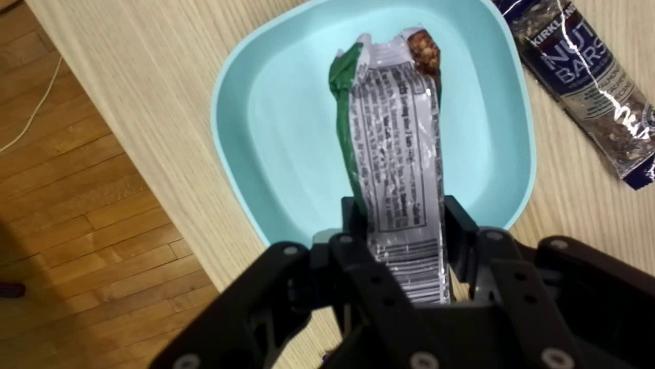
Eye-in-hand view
what's the gap in depth from the bar @ (396, 149) to pixel (226, 187)

13.9 cm

Is pixel (26, 319) in excess of 300 cm from the lens? Return a boolean.

False

which of pixel (375, 288) and pixel (107, 68) does the camera see from farther away

Pixel (107, 68)

What is the distance between the camera and pixel (448, 192)?

27.0 cm

How far off is pixel (158, 174) from whoever took this picture?

27.3 cm

how far away is pixel (587, 93) from the camera in this shot

22.8 cm

